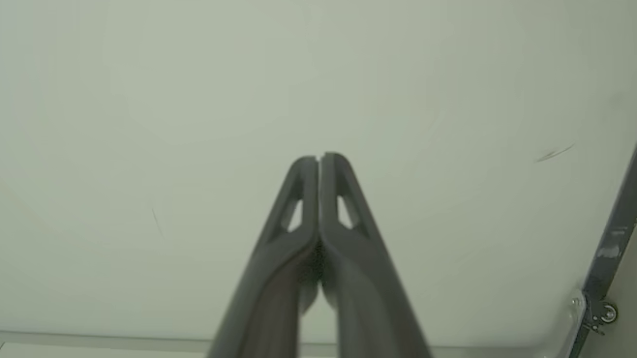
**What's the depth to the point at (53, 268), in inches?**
about 37.2 in

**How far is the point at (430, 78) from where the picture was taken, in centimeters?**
about 73.1 cm

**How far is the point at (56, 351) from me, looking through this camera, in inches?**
about 39.8 in

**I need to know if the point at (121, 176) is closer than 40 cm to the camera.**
no

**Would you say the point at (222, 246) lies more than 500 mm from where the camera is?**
yes

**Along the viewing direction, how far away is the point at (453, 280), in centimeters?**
about 95.8 cm

